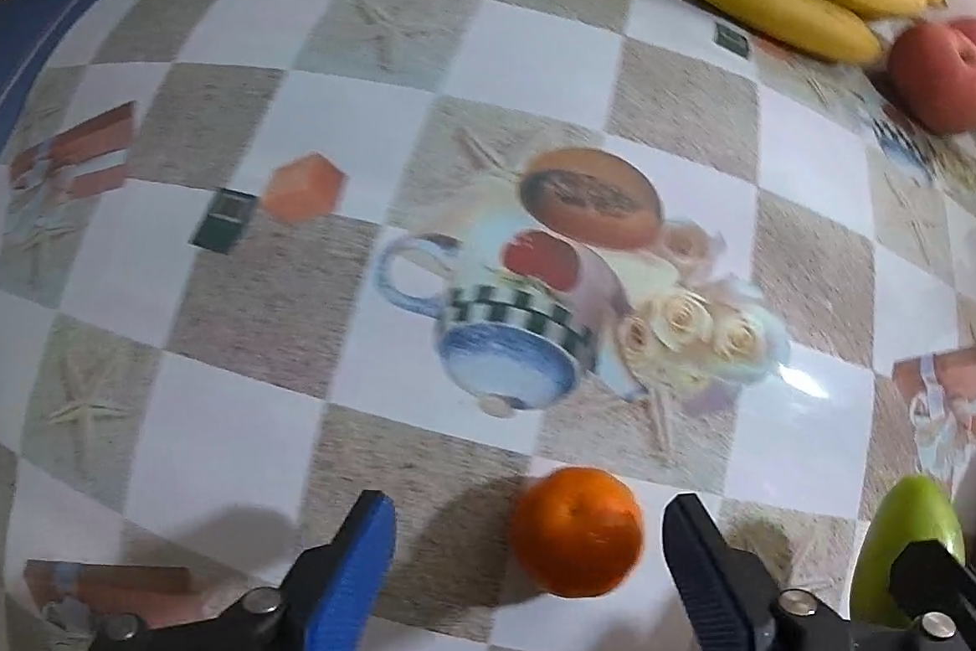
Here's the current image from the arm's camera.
When the green mango is moved to the orange at pixel [577, 532], does it go right or left in the photo?
Answer:
left
Is the orange at pixel [577, 532] less wide than 8.2 cm? Return a boolean.
Answer:
true
